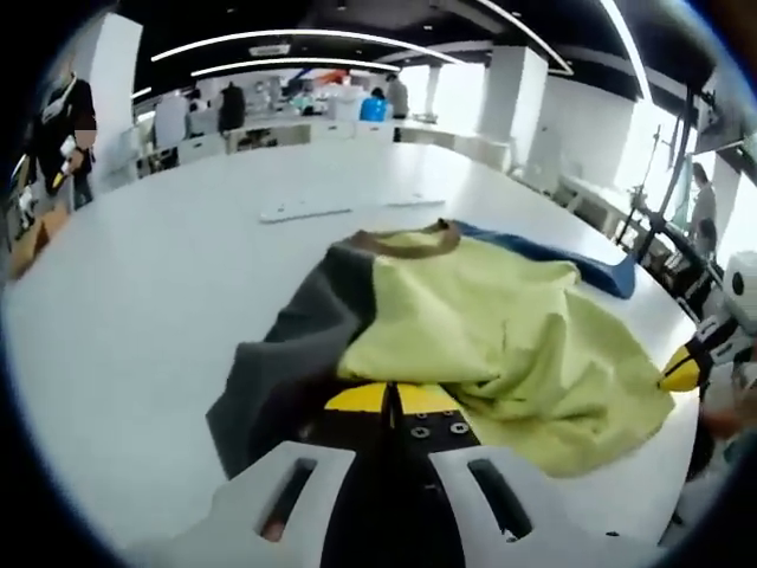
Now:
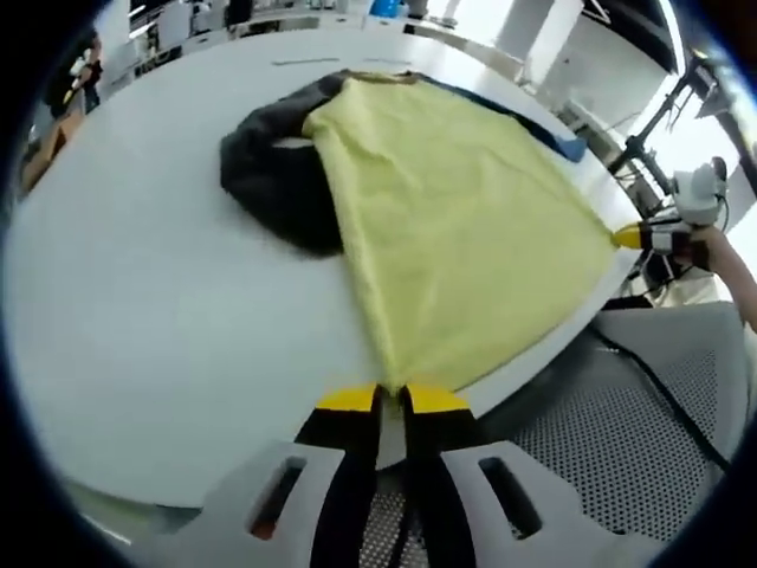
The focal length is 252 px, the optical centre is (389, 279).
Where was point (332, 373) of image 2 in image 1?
out of view
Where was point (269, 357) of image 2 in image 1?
out of view
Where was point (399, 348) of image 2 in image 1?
out of view
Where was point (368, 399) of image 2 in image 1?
out of view
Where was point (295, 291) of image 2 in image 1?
out of view
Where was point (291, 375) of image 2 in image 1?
out of view
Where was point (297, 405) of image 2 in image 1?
out of view
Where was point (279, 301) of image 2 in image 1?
out of view
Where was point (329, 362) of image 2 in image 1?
out of view
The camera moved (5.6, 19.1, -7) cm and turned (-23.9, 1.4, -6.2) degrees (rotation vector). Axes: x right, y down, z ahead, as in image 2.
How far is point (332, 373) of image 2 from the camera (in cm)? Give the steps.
Same point in image 1: out of view, so can't triangulate
Depth by eye ≈ 12.6 cm
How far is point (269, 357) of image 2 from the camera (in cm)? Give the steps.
Same point in image 1: out of view, so can't triangulate
Depth by eye ≈ 12.3 cm
